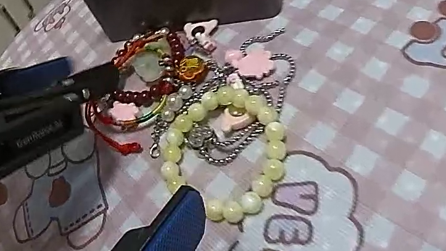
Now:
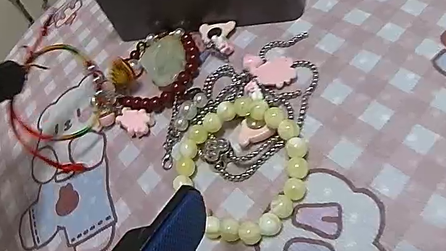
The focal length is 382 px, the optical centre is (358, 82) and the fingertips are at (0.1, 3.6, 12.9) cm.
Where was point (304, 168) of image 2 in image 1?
[282, 150]
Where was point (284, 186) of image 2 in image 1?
[264, 167]
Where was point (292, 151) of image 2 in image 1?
[271, 134]
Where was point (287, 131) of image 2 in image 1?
[266, 117]
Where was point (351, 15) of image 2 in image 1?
[326, 11]
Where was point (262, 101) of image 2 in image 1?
[243, 91]
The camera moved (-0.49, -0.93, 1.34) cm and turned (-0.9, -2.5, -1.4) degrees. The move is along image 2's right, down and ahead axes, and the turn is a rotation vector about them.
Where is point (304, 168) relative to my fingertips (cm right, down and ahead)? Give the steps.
Same point in image 1: (282, 150)
Lens distortion: small
With the camera's turn undone = (282, 150) rotated by (0.9, 2.5, 1.4) degrees = (298, 142)
Disparity in y = 142 - 168 = -26 px
Pixels from centre = 142 - 82 = 60 px
Depth = (focal length * move down - pixels from centre * move ahead) / disparity = (382 * (-0.93) - 60 * 1.34) / (-26) = (-355.26 - 80.4) / (-26) = -435.66 / (-26) = 16.8 cm
Right of the camera = (x - centre x) * depth / focal length = (304 - 358) * 16.8 / 382 = -2.4 cm
Down from the camera = (y - centre y) * depth / focal length = (168 - 82) * 16.8 / 382 = 3.8 cm
From the fingertips = (right, down, depth) - fingertips = (-2.4, 3.8, 16.8) - (0.1, 3.6, 12.9) = (-2.5, 0.2, 3.9) cm
Between the fingers? no
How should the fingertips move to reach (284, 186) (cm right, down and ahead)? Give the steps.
Same point in image 1: (264, 167)
Lens distortion: small
With the camera's turn undone = (264, 167) rotated by (0.9, 2.5, 1.4) degrees = (280, 158)
Disparity in y = 158 - 186 = -28 px
Pixels from centre = 158 - 82 = 76 px
Depth = (focal length * move down - pixels from centre * move ahead) / disparity = (382 * (-0.93) - 76 * 1.34) / (-28) = (-355.26 - 101.84) / (-28) = -457.1 / (-28) = 16.3 cm
Right of the camera ≈ -3.3 cm
Down from the camera ≈ 4.6 cm
From the fingertips = (right, down, depth) - fingertips = (-3.3, 4.6, 16.3) - (0.1, 3.6, 12.9) = (-3.4, 1.0, 3.4) cm
Between the fingers? no
